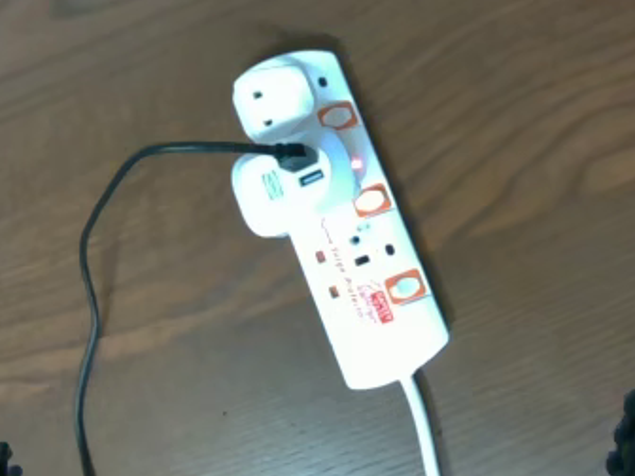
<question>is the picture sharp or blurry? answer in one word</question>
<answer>blurry</answer>
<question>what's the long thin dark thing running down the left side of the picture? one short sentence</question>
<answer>it's a black cable.</answer>
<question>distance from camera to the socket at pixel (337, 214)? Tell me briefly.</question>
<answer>14.3 inches or so.</answer>
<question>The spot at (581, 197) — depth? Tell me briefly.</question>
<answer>Roughly 14.5 inches.</answer>
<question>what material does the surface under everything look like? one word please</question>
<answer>wood</answer>
